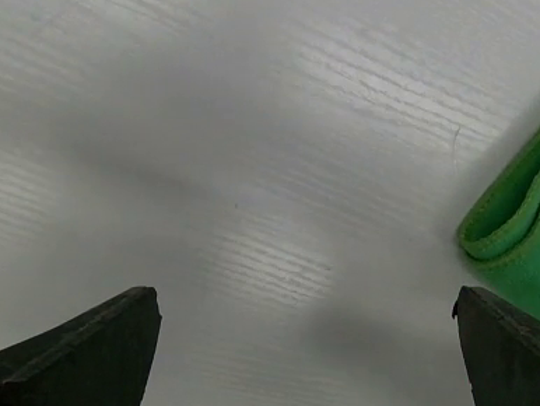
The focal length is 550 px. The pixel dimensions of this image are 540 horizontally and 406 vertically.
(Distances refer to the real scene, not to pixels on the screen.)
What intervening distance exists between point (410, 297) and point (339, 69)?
0.109 metres

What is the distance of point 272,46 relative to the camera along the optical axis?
8.22 inches

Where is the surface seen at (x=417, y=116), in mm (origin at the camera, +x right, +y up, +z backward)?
(63, 36, -229)

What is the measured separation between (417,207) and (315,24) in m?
0.089

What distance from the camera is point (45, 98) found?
197 millimetres

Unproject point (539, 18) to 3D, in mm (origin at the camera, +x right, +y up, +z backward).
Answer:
(116, 80, -230)

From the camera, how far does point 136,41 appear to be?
0.652ft

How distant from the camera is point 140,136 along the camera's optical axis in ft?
0.678

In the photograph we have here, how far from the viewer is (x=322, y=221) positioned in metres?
0.231

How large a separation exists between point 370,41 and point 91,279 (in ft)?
0.465

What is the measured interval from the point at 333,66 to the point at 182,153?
0.067 m

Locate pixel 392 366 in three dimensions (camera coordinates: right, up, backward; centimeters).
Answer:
(6.0, -7.9, -25.8)

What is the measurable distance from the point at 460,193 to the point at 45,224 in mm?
172

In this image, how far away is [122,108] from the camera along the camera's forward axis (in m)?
0.203

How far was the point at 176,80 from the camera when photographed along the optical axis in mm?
205

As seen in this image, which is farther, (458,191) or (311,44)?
(458,191)

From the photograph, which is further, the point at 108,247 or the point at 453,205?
the point at 453,205

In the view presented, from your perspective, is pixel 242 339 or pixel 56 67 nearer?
pixel 56 67

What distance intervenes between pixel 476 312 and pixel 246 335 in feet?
0.413

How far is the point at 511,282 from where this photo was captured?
0.794 feet

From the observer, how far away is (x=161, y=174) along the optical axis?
0.212 meters
